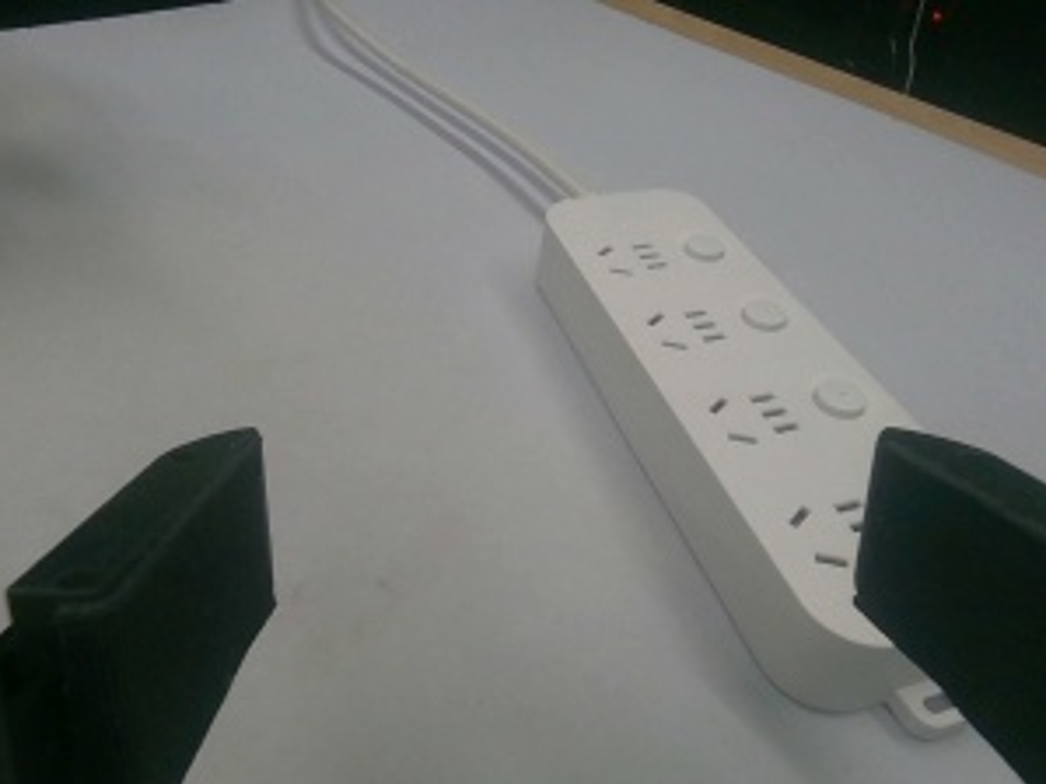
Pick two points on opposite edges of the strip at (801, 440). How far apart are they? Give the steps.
Real span ≈ 7.2 cm
Edges: (673, 516), (885, 392)
Span in the image = √((885 − 673)² + (516 − 392)²) = 246 px
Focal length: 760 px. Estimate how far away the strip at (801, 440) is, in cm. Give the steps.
Depth = focal length × real span ÷ span in the image = 760 × 7.2 ÷ 246 = 22.2 cm
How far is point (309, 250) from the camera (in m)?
0.32
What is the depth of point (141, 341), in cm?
27.1
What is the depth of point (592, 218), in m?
0.29
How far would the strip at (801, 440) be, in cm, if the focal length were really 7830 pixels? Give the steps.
Depth = focal length × real span ÷ span in the image = 7830 × 7.2 ÷ 246 = 229.2 cm
